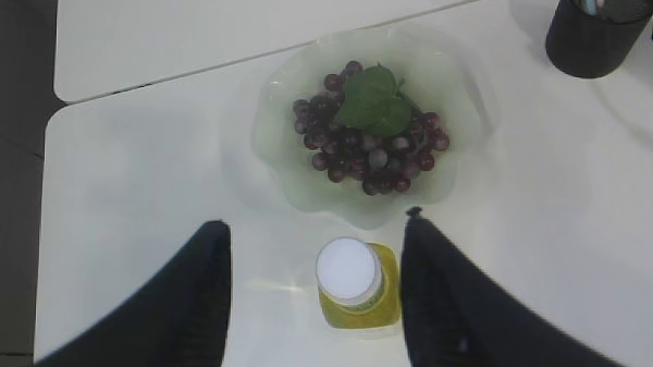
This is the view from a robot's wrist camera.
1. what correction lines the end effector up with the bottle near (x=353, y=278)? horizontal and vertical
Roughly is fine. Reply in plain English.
Correction is 0.03 m right and 0.14 m down.
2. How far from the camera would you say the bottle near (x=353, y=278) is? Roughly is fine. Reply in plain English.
0.33 m or so.
